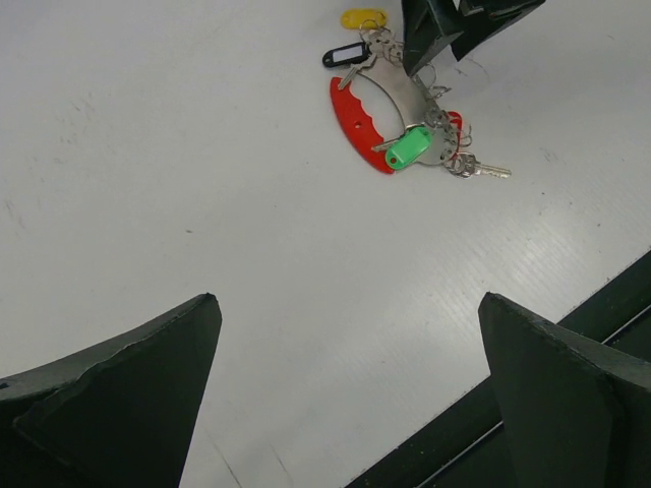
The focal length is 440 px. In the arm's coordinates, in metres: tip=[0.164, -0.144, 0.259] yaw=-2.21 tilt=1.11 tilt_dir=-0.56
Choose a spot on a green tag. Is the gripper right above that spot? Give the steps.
Green tag: pixel (411, 147)
Spot straight below the gripper: (397, 331)
Error right in the image ≈ 0.016 m
Error up in the image ≈ 0.164 m
Image right, in the arm's axes = (cos(yaw), sin(yaw)) = (cos(-2.21), sin(-2.21)) = (-0.597, -0.803)
Image up, in the arm's axes = (-sin(yaw), cos(yaw)) = (0.803, -0.597)
Move = error right · image right + error up · image up = 0.016 · (-0.597, -0.803) + 0.164 · (0.803, -0.597) = (0.122, -0.111) m
Target = tip + move = (0.164, -0.144) + (0.122, -0.111) = (0.286, -0.255) m
Distance to move = √(0.122² + (-0.111)²) = 0.165 m
Lined up (within 0.02 m)? 0.165 ≥ 0.02, so no
